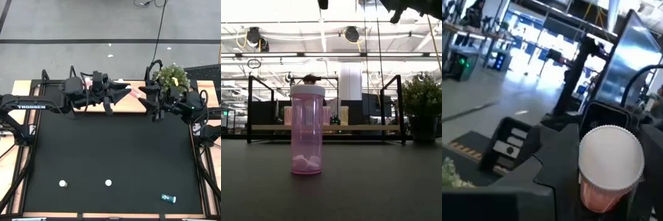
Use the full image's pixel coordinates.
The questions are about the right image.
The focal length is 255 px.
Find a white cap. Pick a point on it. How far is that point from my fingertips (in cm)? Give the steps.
Where the fingertips would meet: pixel (607, 139), depth: about 11.0 cm
White cap: pixel (611, 157), depth: about 9.2 cm
Forward = object depth - fingertip depth = 9.2 - 11.0 = -1.8 cm
Right of the fingertips: about 0.0 cm
Down from the fingertips: about 0.4 cm
Straight-line distance = sqrt(forward^2 + right^2 + down^2) = sqrt((-1.8)^2 + 0.0^2 + 0.4^2) = 1.8 cm
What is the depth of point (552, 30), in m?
5.100
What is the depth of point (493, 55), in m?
5.254
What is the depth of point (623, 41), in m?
0.979
